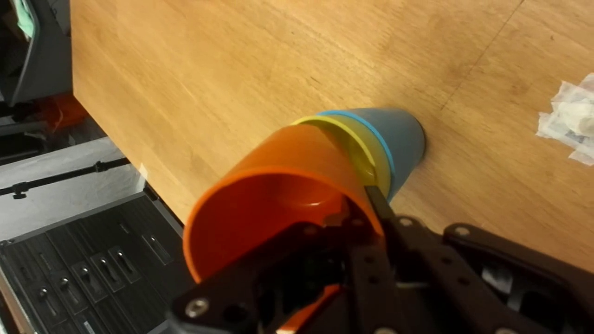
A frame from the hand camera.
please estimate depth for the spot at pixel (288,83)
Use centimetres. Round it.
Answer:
33
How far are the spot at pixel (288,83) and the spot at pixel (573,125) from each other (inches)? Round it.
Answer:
9
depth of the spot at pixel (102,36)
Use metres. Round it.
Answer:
0.53
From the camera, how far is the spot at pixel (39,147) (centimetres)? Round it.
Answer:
308
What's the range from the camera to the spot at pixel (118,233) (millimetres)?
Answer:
1610
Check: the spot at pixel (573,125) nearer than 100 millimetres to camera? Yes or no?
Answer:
No
